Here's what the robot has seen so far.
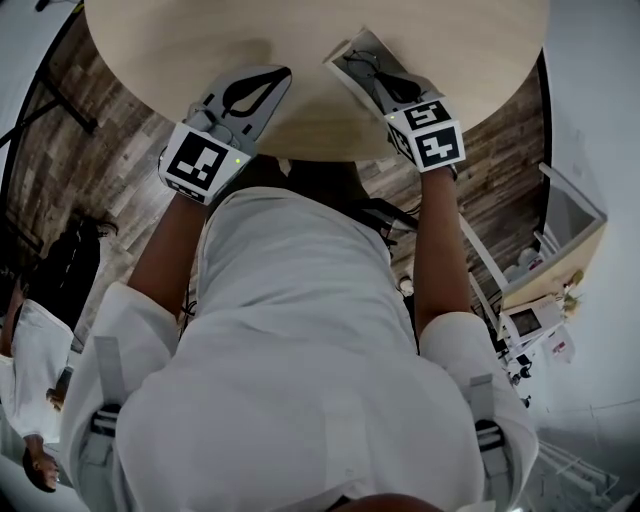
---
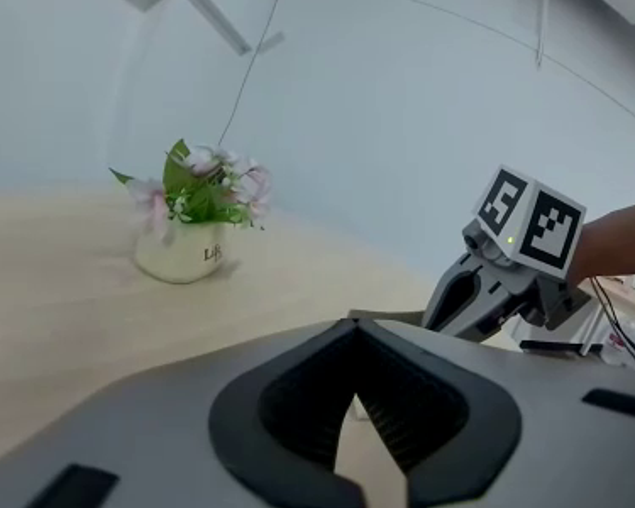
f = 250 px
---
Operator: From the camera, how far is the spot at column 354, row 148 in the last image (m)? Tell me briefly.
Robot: About 1.379 m.
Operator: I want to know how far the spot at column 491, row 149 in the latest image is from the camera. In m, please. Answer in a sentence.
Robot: The camera is 1.262 m from the spot at column 491, row 149 in the latest image.
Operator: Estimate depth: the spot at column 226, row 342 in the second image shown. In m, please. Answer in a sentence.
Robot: That's 0.271 m.
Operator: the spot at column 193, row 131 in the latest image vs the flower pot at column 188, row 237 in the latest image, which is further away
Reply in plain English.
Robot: Looks like the spot at column 193, row 131 in the latest image.
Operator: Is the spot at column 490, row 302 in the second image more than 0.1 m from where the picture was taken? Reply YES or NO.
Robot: YES
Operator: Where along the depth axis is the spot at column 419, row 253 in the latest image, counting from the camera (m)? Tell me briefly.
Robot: Depth: 1.547 m.
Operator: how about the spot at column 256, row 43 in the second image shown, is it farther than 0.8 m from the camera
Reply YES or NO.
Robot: YES
